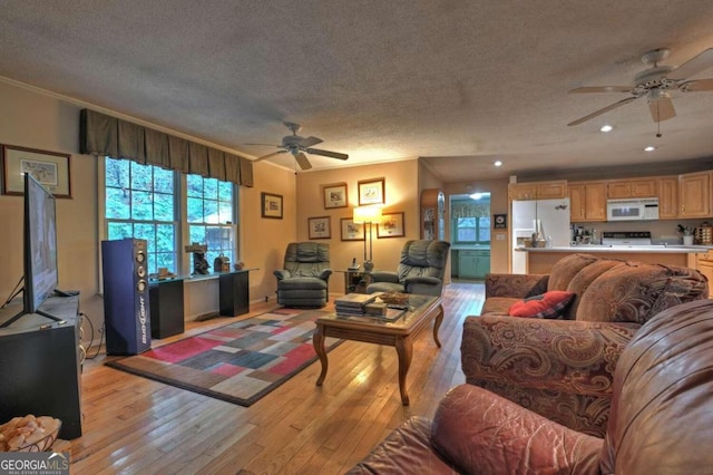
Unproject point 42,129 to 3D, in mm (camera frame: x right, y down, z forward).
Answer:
(-2820, -967, 2904)

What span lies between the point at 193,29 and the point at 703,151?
7.30 meters

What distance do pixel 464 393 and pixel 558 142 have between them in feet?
15.4

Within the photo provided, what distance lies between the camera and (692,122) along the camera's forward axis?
379 centimetres

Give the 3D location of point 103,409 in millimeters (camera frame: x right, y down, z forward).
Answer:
(-1612, 1095, 2055)

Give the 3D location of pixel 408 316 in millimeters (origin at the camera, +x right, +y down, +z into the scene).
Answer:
(384, 582, 2395)

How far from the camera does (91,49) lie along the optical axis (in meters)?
2.22

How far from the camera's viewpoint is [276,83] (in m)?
2.72

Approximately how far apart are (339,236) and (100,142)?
3637 mm

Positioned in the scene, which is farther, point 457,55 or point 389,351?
point 389,351

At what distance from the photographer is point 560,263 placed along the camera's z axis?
105 inches

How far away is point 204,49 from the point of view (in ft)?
7.31

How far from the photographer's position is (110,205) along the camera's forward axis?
136 inches

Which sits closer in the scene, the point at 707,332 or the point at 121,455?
the point at 707,332

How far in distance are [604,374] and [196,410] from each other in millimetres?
2234

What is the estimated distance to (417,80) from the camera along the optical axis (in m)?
2.71

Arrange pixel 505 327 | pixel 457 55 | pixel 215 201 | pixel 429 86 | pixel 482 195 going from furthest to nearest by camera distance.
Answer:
1. pixel 482 195
2. pixel 215 201
3. pixel 429 86
4. pixel 457 55
5. pixel 505 327

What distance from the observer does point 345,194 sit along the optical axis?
584cm

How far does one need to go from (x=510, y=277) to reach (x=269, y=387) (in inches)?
96.4

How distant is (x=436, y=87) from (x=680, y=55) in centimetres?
172

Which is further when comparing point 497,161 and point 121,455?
point 497,161

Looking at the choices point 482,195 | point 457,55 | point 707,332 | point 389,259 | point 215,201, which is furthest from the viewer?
point 482,195

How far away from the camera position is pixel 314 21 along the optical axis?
196 cm
